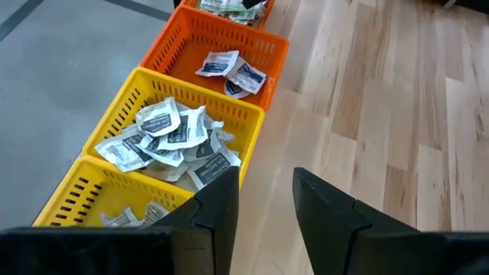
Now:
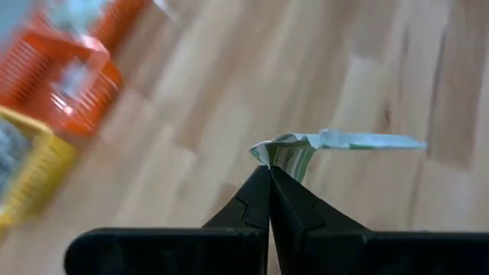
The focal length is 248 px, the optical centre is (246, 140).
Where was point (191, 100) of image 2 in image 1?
[338, 98]
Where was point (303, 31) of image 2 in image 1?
[406, 54]
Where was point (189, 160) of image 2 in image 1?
[355, 146]
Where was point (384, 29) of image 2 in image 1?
[459, 60]
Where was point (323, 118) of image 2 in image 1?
[441, 119]
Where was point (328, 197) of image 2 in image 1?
[464, 174]
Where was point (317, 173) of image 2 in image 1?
[451, 158]
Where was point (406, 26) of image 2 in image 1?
[471, 60]
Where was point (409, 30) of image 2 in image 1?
[474, 63]
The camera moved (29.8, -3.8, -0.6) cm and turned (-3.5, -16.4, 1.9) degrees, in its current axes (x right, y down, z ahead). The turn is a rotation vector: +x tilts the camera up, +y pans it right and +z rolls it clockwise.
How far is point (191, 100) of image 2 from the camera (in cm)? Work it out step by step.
Match in image 1: (338, 98)
Lens distortion: small
With the camera's turn undone = (338, 98) rotated by (3.5, 16.4, -1.9) degrees = (431, 69)
Disparity in x = 431 - 191 = 240 px
Pixels from centre = 431 - 246 = 185 px
Depth = (focal length × move right - pixels from centre × move ahead) / disparity = (248 × 29.8 - 185 × (-0.6)) / 240 = (7390.4 - (-111)) / 240 = 7501.4 / 240 = 31.3 cm
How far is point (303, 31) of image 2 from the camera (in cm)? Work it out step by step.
Match in image 1: (406, 54)
Lens distortion: small
With the camera's turn undone = (406, 54) rotated by (3.5, 16.4, -1.9) degrees = (537, 0)
Disparity in x = 537 - 303 = 234 px
Pixels from centre = 537 - 246 = 291 px
Depth = (focal length × move right - pixels from centre × move ahead) / disparity = (248 × 29.8 - 291 × (-0.6)) / 234 = (7390.4 - (-174.6)) / 234 = 7565 / 234 = 32.3 cm
